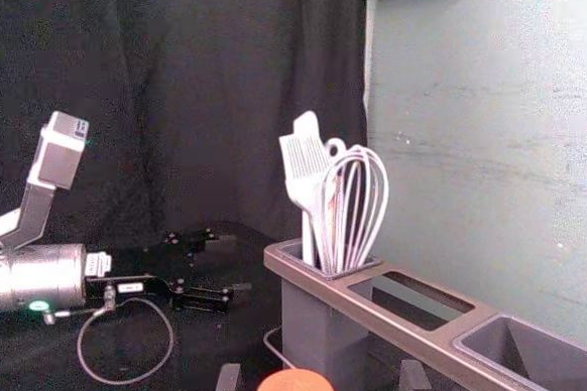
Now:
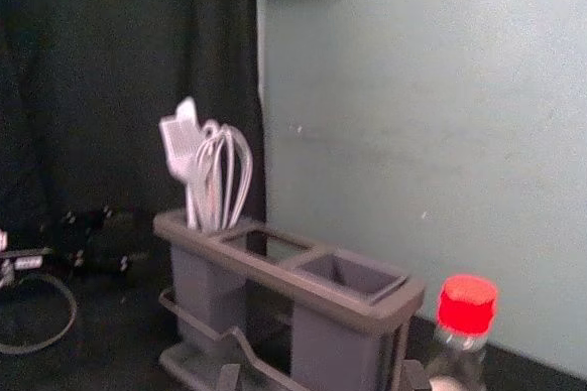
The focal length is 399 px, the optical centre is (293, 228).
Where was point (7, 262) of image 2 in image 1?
[110, 286]
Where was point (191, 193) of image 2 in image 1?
[308, 221]
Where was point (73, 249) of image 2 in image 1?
[174, 275]
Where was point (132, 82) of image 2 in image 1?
[236, 93]
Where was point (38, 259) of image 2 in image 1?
[140, 284]
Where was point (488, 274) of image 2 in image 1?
out of view
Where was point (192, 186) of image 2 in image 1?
[311, 213]
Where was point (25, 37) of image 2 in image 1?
[141, 53]
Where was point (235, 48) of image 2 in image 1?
[341, 56]
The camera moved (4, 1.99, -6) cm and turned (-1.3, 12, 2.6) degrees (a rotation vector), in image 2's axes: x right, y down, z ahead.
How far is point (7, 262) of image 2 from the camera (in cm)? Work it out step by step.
Match in image 1: (110, 286)
Lens distortion: small
With the camera's turn undone = (110, 286) rotated by (1.3, -12, -2.6) degrees = (0, 295)
Shift in y = 295 - 262 = 33 px
Pixels from centre = 295 - 228 = 67 px
Depth = (focal length · move down - pixels from centre · move ahead) / shift = (399 · 1.99 - 67 · (-6)) / 33 = (794.01 - (-402)) / 33 = 1196.01 / 33 = 36.2 cm
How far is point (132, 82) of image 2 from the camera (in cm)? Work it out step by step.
Match in image 1: (236, 93)
Lens distortion: small
With the camera's turn undone = (236, 93) rotated by (1.3, -12, -2.6) degrees = (139, 80)
Shift in x = 139 - 132 = 7 px, too small to triangulate
Depth by eye ≈ 81.0 cm
